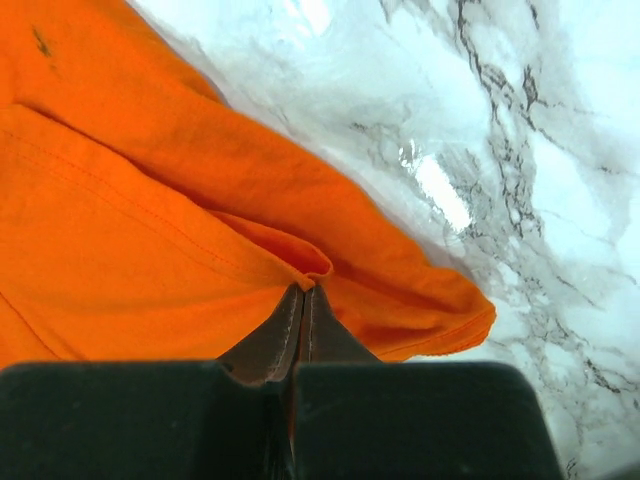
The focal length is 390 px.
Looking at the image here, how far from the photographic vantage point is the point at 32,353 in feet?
0.677

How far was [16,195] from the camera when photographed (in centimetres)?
17.6

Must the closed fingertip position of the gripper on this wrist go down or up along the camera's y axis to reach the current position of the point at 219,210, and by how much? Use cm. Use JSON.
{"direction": "up", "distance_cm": 3.4}

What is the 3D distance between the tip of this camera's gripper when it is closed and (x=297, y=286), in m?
0.005

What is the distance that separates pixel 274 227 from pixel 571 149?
130 mm

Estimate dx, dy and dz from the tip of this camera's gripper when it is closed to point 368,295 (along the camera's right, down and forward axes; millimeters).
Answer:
(27, 5, 29)

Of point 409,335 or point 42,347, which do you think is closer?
point 409,335

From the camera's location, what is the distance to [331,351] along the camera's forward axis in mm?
86

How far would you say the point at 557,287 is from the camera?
0.614 feet

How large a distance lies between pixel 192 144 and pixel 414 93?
93 mm

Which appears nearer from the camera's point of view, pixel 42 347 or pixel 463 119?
pixel 463 119

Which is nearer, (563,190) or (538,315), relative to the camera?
(563,190)

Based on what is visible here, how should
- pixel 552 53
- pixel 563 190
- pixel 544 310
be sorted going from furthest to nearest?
pixel 544 310 → pixel 563 190 → pixel 552 53

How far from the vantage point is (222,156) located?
0.163m

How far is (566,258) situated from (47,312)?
0.256m

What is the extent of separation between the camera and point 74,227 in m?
0.178

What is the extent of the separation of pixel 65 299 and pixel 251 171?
11.8 centimetres

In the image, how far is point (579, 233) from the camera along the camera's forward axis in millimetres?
176

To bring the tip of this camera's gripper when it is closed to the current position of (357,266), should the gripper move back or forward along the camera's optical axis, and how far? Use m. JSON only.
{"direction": "forward", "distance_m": 0.027}

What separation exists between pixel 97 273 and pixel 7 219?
47 millimetres

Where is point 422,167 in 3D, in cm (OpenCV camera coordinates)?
(4.3, -3.2, 16.9)

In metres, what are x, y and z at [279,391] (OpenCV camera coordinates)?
(-0.005, 0.016, 0.043)

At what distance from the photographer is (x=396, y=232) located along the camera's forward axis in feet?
0.560

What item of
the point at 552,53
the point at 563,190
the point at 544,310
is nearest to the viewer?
the point at 552,53

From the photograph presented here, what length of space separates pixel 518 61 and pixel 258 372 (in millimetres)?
150

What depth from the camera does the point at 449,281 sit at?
170mm

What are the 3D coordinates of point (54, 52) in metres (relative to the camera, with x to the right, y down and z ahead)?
(-0.107, -0.076, 0.155)
